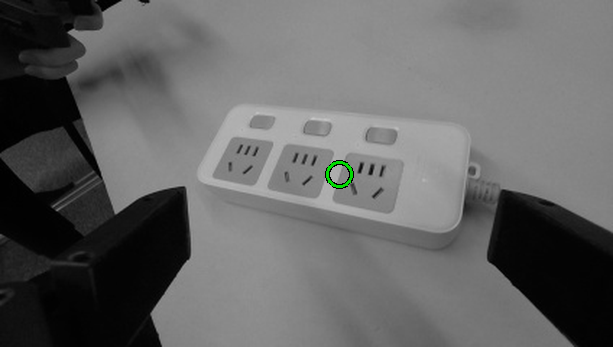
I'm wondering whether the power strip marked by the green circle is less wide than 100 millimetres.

Yes.

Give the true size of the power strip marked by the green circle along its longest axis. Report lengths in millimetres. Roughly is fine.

165 millimetres.

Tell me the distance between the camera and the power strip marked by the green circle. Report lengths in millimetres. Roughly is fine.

185 millimetres.

